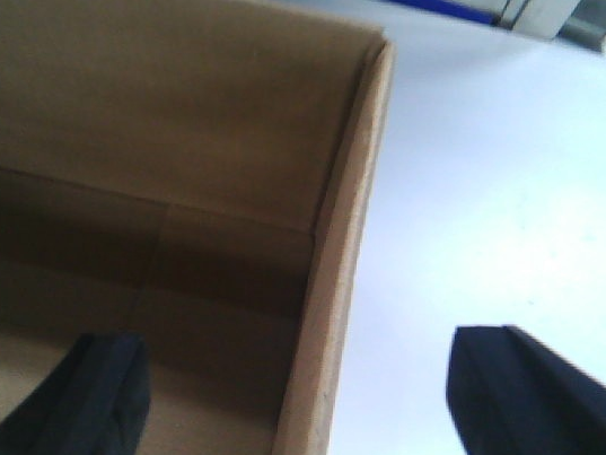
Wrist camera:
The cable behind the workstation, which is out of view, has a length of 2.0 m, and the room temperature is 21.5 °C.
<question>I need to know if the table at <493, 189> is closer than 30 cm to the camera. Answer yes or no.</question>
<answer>no</answer>
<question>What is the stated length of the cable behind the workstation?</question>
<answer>The stated length of the cable is 2.0 m.</answer>
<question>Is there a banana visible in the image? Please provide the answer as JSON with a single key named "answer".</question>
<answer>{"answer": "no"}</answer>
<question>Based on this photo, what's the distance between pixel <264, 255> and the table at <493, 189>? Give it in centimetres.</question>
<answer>My estimate is 24.7 cm.</answer>
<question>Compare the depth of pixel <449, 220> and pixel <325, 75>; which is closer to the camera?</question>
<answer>Pixel <325, 75> is nearer.</answer>
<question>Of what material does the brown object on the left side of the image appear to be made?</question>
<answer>Cardboard</answer>
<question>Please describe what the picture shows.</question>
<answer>The picture shows a close view into part of an open brown box beside a smooth, pale surface, with two dark gripper tips at the lower edge.</answer>
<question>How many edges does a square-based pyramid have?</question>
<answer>Eight edges</answer>
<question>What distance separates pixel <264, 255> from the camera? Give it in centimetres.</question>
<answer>Approximately 47.7 cm.</answer>
